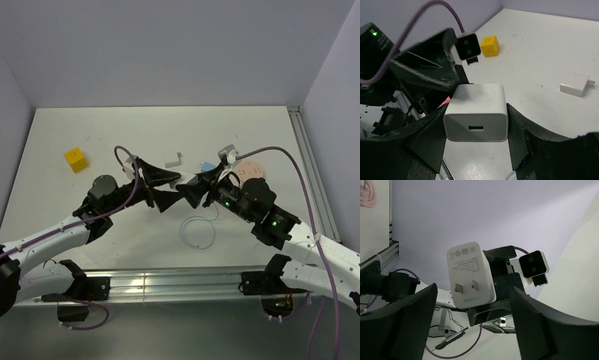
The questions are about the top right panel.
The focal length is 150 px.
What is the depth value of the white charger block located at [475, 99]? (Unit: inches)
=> 5.2
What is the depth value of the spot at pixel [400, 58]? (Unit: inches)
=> 6.2
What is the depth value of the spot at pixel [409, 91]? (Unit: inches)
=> 6.9
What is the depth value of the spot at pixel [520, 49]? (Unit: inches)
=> 23.1
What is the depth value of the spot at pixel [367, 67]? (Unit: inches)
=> 8.2
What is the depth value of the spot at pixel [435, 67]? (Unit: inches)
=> 5.8
